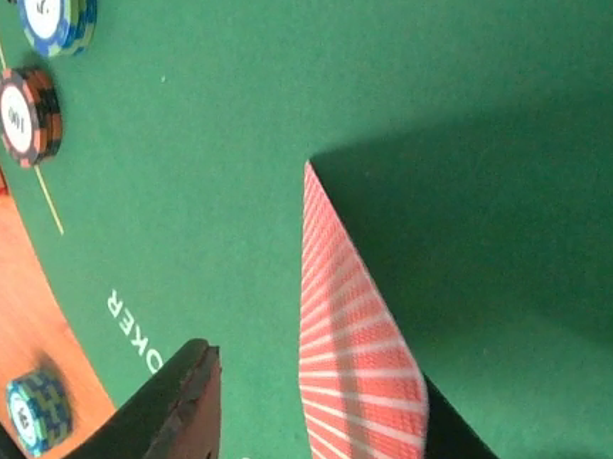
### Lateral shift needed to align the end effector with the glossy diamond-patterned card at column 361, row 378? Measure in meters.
0.011 m to the right

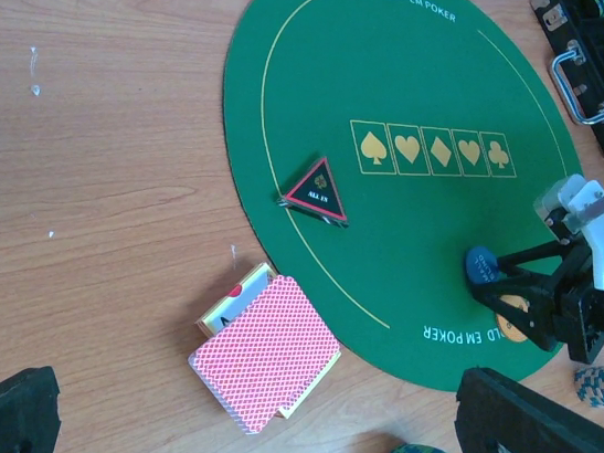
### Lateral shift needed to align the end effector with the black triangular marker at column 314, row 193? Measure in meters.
0.048 m to the right

